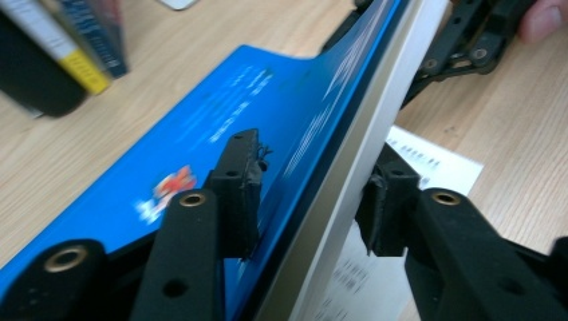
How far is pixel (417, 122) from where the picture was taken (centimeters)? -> It's roughly 19.3 centimetres from the lens.
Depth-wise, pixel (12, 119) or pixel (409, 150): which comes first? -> Pixel (409, 150), it seems.
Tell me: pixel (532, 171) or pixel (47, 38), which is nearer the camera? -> It looks like pixel (532, 171) is nearer.
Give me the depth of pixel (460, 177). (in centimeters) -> The depth is 17.2 centimetres.
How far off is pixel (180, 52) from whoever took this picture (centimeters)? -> Approximately 25.4 centimetres.
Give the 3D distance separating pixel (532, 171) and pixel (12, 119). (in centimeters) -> I'd say 38.2 centimetres.
